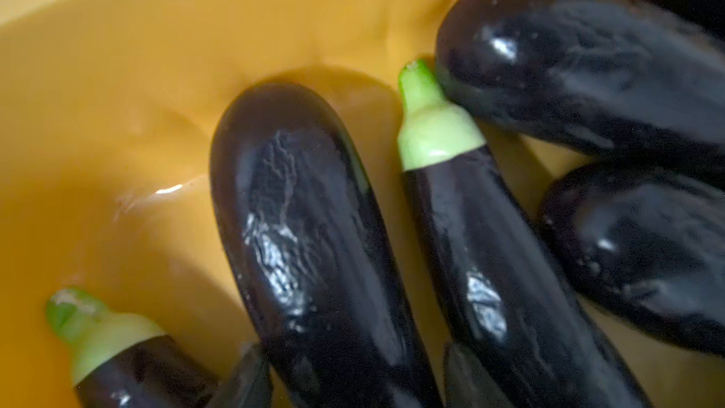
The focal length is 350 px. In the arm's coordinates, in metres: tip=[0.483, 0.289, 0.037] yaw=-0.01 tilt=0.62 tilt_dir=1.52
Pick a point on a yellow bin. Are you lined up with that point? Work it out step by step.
Yellow bin: pixel (61, 99)
Where the gripper would land, going straight down: (350, 367)
Offset right in the image ≈ -0.066 m
Offset up in the image ≈ 0.061 m
Image right, in the arm's axes = (cos(yaw), sin(yaw)) = (cos(-0.01), sin(-0.01)) = (1.000, -0.010)
Image up, in the arm's axes = (-sin(yaw), cos(yaw)) = (0.010, 1.000)
Move = offset right × image right + offset up × image up = -0.066 × (1.000, -0.010) + 0.061 × (0.010, 1.000) = (-0.065, 0.062) m
Target = tip + move = (0.483, 0.289) + (-0.065, 0.062) = (0.418, 0.351) m
Length of the move = √((-0.065)² + 0.062²) = 0.090 m
Lined up (within 0.02 m)? 0.090 ≥ 0.02, so no
